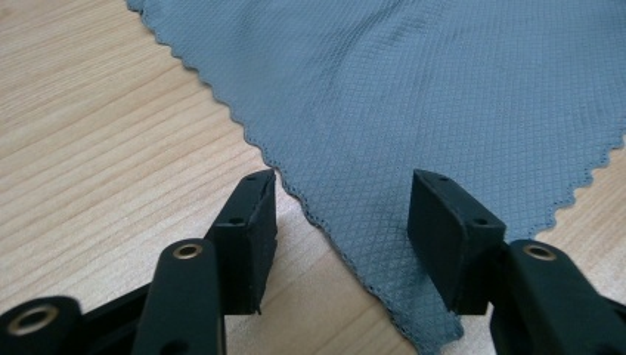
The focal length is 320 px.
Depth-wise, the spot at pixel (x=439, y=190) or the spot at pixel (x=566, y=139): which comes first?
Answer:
the spot at pixel (x=439, y=190)
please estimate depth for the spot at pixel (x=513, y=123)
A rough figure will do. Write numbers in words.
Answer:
thirteen centimetres
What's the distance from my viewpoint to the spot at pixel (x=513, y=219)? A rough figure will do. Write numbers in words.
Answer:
eleven centimetres
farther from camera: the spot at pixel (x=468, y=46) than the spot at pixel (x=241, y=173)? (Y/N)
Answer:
Y
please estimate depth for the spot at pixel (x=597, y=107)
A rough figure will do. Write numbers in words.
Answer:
fourteen centimetres
